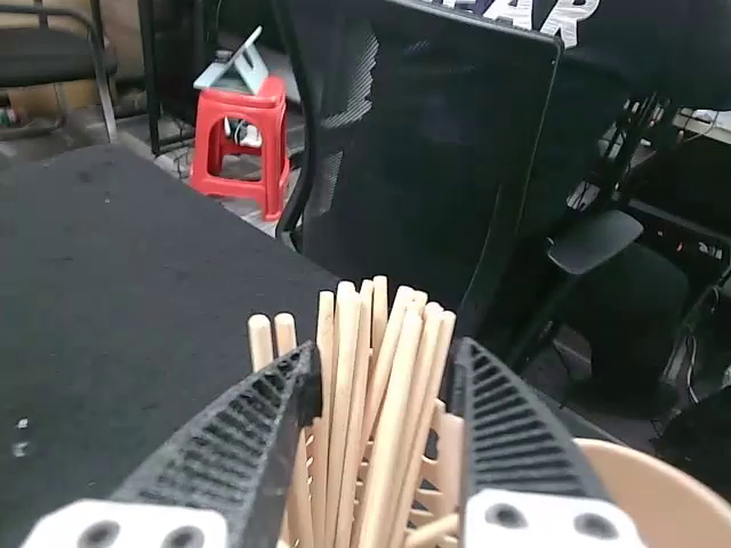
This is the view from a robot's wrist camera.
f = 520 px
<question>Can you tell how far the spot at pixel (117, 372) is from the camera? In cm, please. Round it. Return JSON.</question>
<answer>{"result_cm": 35}</answer>
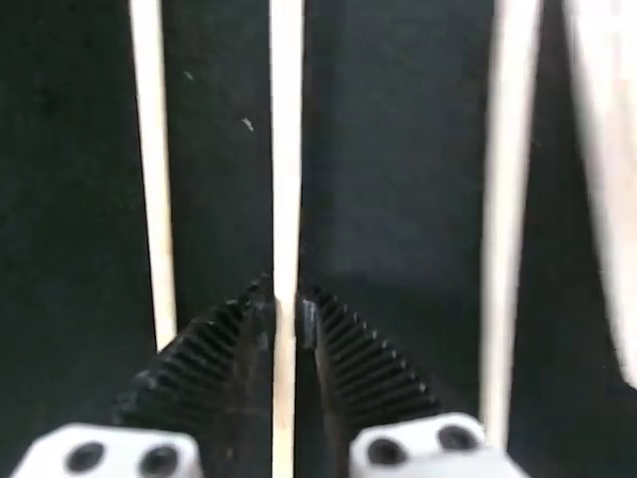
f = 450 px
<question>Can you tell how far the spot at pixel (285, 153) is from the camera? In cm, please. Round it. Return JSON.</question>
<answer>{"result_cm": 12}</answer>
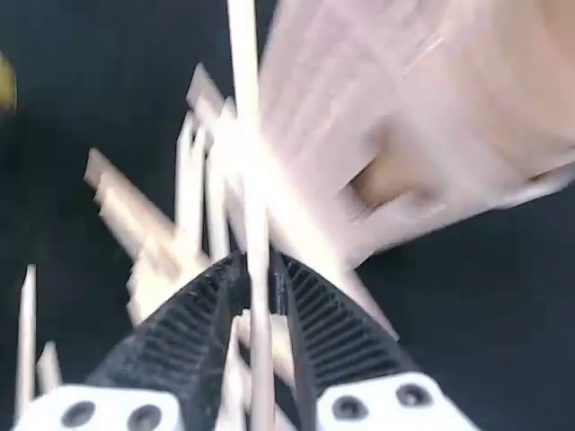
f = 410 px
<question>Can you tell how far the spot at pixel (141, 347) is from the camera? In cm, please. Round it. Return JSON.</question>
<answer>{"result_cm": 9}</answer>
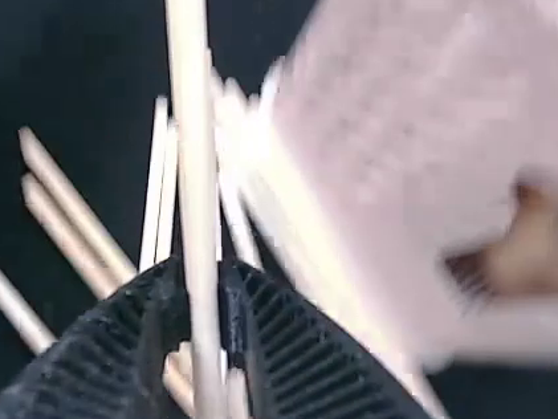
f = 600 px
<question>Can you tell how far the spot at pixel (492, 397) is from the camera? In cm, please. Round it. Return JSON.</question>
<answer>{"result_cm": 27}</answer>
